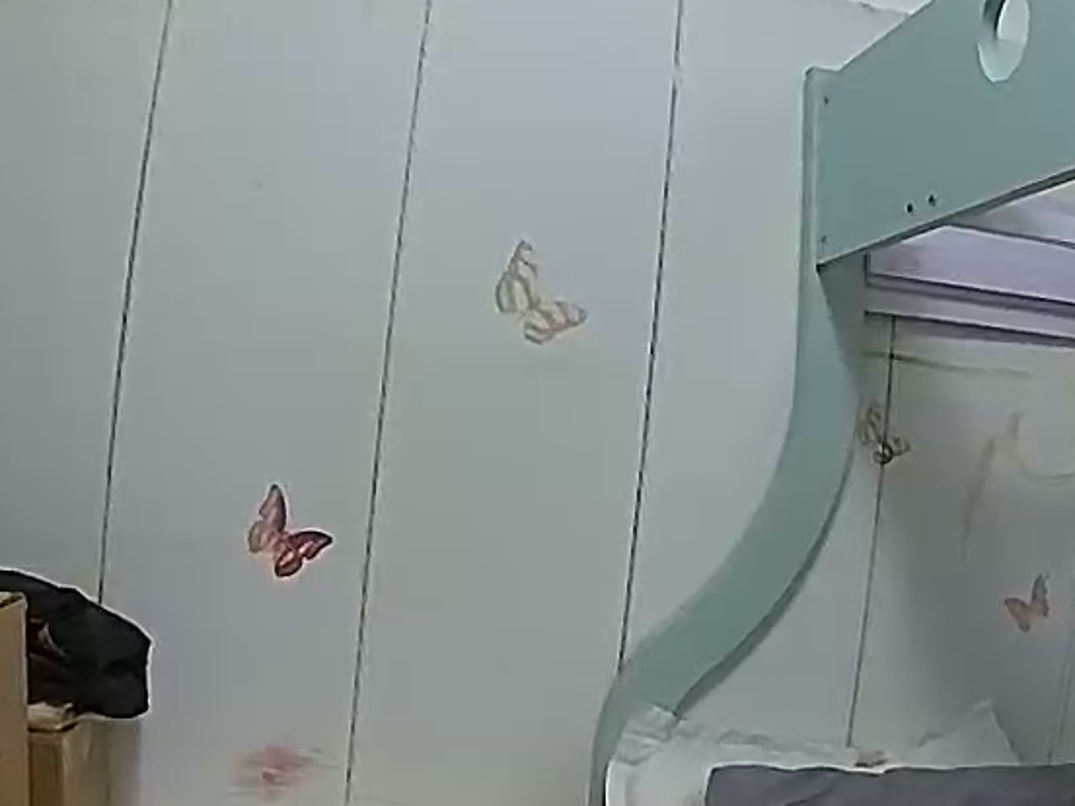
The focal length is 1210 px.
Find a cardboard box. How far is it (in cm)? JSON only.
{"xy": [65, 750], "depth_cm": 142.8}
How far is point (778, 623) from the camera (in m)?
1.819
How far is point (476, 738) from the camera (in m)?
1.791
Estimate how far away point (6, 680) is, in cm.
124.7
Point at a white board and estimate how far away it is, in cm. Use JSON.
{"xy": [507, 485], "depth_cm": 177.8}
